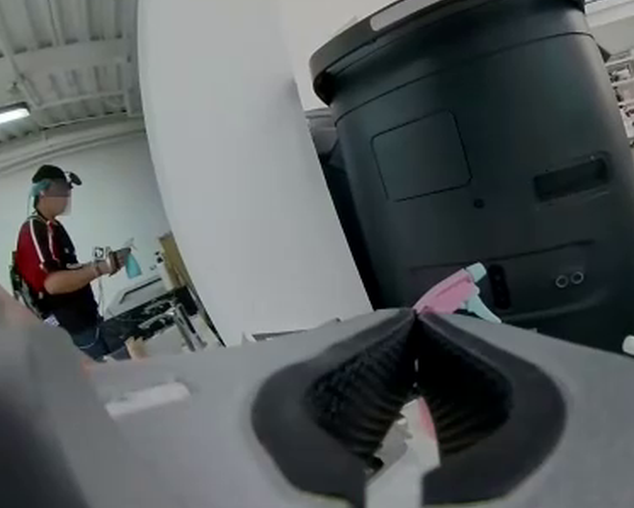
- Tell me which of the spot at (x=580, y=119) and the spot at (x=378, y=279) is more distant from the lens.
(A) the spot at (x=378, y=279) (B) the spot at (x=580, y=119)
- (A)
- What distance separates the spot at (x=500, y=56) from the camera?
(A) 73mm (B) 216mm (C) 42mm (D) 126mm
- (B)
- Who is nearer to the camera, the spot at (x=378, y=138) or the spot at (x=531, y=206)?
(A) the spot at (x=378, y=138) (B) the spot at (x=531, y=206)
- (B)
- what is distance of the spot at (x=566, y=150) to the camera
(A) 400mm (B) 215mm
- (B)
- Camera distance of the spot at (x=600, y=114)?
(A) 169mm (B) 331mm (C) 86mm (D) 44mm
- (A)
